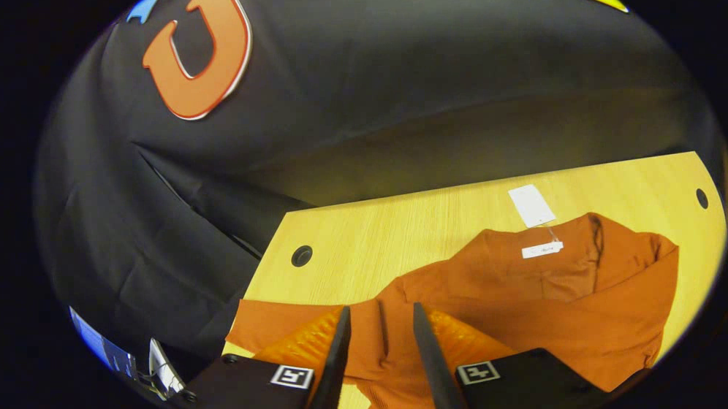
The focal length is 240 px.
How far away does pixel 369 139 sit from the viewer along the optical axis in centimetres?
32.9

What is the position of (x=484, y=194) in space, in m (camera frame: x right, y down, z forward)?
(0.208, -0.020, 0.366)

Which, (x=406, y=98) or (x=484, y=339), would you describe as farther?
(x=406, y=98)

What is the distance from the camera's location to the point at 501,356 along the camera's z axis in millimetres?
66

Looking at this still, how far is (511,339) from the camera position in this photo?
17.6 cm

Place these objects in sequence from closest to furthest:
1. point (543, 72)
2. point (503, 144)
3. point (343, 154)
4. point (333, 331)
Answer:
1. point (333, 331)
2. point (543, 72)
3. point (503, 144)
4. point (343, 154)

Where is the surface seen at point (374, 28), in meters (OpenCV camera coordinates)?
(0.007, -0.225, 0.191)

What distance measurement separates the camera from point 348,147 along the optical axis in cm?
34.7

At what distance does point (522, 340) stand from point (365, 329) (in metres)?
0.20

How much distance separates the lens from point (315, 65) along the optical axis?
0.24 meters

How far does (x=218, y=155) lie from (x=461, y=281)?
1.610 feet

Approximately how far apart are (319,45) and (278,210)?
475 millimetres

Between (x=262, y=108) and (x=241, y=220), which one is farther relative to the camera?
(x=241, y=220)

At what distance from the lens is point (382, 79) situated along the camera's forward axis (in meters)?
0.25

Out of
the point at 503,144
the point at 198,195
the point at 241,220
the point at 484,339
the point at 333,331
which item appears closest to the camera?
the point at 484,339

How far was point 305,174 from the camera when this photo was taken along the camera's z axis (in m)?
0.43

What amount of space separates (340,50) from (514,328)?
412 millimetres

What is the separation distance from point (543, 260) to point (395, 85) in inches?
12.23

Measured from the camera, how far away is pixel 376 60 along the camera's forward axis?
225mm

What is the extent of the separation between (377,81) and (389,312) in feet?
1.10

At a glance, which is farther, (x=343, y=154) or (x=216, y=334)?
(x=216, y=334)

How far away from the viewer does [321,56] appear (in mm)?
226

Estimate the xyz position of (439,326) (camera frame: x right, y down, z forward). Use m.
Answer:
(0.039, 0.074, 0.105)
